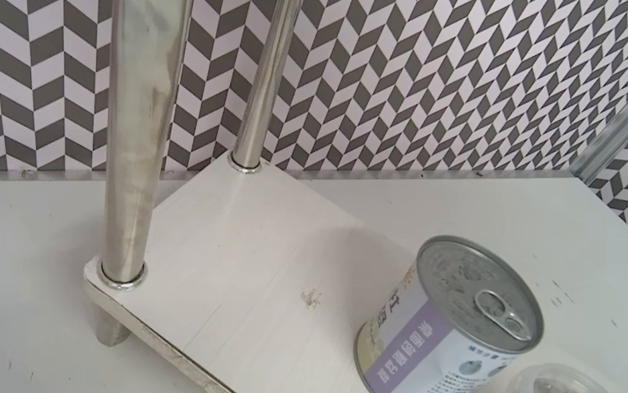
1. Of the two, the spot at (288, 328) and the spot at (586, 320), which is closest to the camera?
The spot at (288, 328).
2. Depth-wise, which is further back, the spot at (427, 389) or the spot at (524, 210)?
The spot at (524, 210).
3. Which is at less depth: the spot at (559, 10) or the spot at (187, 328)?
The spot at (187, 328).
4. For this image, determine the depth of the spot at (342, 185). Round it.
54 centimetres.
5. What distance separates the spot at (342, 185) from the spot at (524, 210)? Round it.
28 centimetres.
